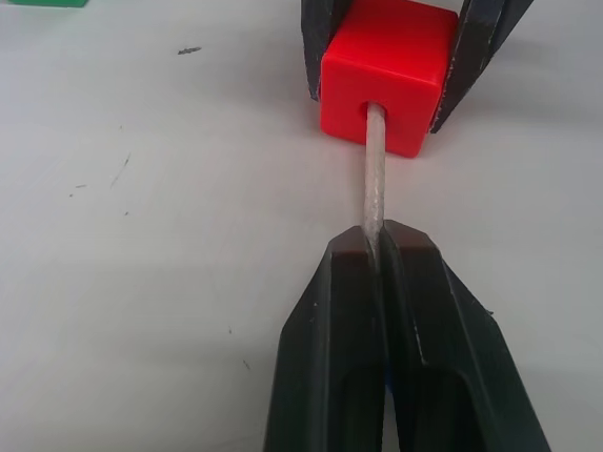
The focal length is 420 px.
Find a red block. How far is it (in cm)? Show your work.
Pixel: (386, 57)
Endpoints: (324, 55), (442, 87)
Apparent span = √((442 - 324)² + (87 - 55)²) = 122 px
True span ≈ 2.8 cm
Depth = focal length × true span / apparent span = 420 × 2.8 / 122 = 9.6 cm
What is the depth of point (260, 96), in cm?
12.5
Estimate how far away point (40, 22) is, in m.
0.145
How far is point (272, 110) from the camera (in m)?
0.123
